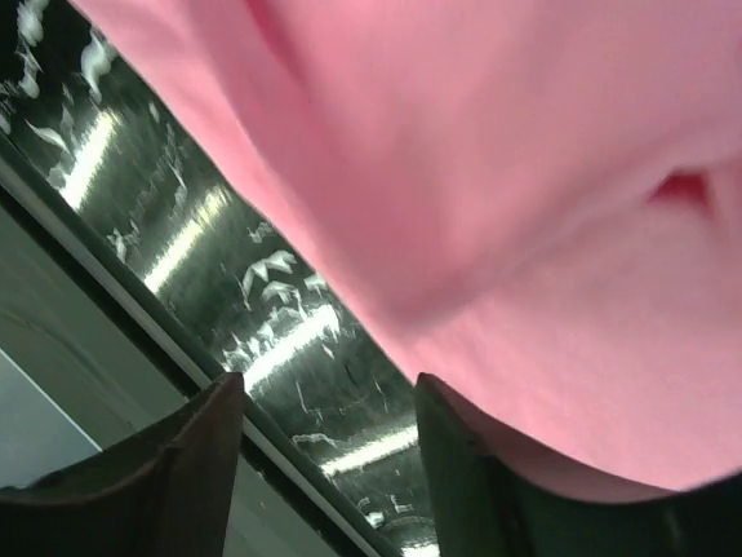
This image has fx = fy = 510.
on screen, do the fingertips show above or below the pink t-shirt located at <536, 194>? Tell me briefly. The fingertips appear below the pink t-shirt located at <536, 194> in the image.
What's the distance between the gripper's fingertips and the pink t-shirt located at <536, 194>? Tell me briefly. approx 84 mm
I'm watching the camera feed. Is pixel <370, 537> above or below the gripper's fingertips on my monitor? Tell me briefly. Pixel <370, 537> appears below the gripper's fingertips in the image.
